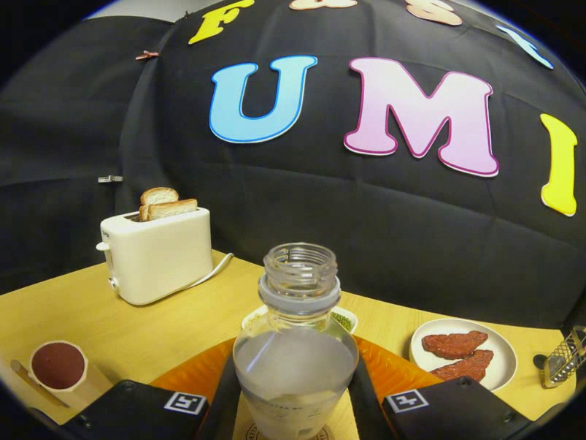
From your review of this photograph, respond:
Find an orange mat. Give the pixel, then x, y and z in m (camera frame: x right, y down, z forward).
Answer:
(197,372), at (-0.047, 0.083, 0.086)

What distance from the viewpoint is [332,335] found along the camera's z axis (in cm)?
10.0

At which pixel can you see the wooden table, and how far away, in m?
(146, 335), 0.274 m

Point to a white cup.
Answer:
(60,368)

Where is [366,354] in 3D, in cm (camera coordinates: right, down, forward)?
(4.0, 8.3, 10.6)

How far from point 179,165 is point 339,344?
77.8cm

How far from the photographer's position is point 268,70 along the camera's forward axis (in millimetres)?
539

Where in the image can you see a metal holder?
(565, 357)

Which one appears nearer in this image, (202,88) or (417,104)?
(417,104)

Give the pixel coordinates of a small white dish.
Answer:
[344, 321]

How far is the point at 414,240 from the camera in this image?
0.46m

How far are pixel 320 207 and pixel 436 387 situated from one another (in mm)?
492

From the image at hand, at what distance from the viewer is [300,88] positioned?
51.4 centimetres

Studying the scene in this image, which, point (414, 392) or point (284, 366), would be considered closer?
point (414, 392)

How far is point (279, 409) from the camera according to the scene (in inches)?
3.21

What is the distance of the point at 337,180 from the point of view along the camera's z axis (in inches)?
20.27

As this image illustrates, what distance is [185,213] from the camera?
16.84 inches

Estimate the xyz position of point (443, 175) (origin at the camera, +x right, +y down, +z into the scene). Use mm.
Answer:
(312, -116, 424)

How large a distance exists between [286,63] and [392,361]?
71.5 centimetres

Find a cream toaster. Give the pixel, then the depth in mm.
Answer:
(157, 255), 367 mm

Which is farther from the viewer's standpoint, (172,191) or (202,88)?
(202,88)

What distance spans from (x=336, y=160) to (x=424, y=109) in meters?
0.25

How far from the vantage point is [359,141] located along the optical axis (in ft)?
1.58
